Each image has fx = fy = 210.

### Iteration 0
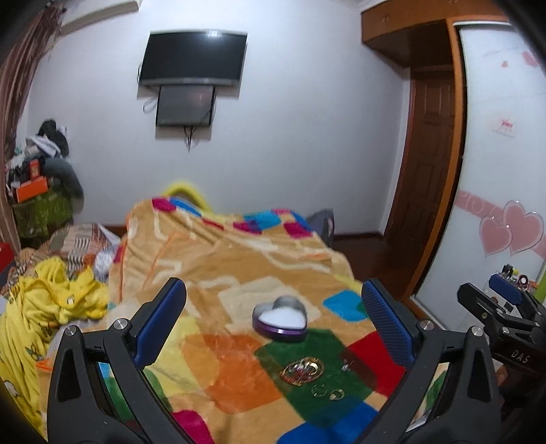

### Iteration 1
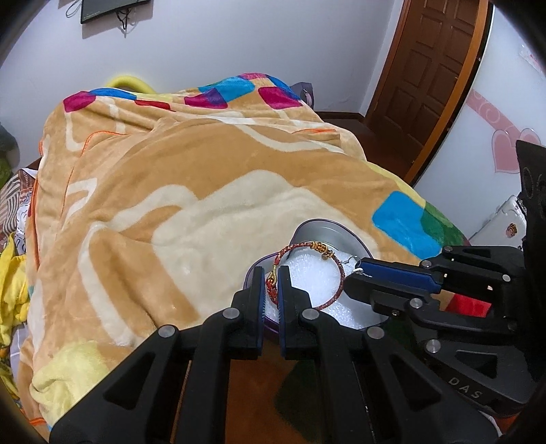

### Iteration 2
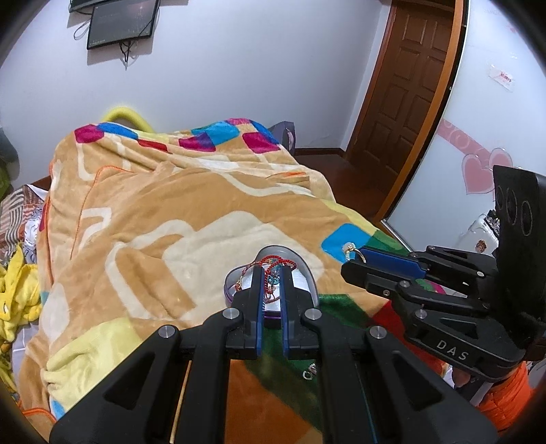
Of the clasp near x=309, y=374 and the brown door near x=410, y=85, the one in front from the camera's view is the clasp.
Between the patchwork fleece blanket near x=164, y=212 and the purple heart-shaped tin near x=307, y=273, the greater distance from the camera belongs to the patchwork fleece blanket.
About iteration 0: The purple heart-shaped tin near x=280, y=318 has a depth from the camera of 35.0cm.
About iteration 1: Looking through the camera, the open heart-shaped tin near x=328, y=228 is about 16.8cm away.
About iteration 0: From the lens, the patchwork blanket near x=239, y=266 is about 49.4cm away.
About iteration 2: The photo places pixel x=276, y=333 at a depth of 20.0cm.
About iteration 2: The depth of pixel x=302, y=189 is 48.8cm.
